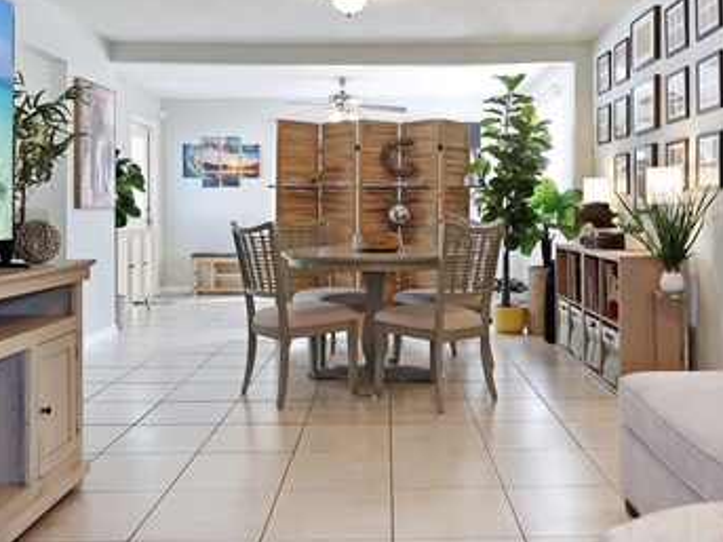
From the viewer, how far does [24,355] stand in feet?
7.87

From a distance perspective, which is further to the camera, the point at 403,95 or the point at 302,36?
the point at 403,95

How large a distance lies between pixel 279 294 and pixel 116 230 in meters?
4.08

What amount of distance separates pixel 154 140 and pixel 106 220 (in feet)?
10.1

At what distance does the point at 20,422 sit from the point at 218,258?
6.85 m

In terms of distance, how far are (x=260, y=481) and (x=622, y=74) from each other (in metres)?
4.01

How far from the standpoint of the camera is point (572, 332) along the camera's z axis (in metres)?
5.28

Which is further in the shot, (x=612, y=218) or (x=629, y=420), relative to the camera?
(x=612, y=218)

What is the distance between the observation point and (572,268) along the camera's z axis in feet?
17.7

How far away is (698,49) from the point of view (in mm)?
4008

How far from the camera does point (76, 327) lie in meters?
2.75

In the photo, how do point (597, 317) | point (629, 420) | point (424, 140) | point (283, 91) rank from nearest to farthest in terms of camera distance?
point (629, 420), point (597, 317), point (424, 140), point (283, 91)

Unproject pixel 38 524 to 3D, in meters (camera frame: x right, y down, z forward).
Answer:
(-1.03, 0.81, 2.49)

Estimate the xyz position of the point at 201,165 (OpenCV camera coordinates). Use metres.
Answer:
(-2.02, -1.34, 9.54)

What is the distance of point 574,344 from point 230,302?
174 inches

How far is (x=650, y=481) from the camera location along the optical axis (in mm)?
2234

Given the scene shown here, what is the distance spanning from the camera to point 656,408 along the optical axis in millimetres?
2201

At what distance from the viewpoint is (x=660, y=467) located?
2160 millimetres

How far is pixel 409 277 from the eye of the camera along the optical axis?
6.95 metres

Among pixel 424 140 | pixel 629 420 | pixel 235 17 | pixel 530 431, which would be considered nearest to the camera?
pixel 629 420

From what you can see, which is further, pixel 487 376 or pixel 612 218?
pixel 612 218

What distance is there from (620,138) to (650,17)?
0.96m

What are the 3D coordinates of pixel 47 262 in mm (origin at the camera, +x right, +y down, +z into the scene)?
(-1192, -36, 2915)
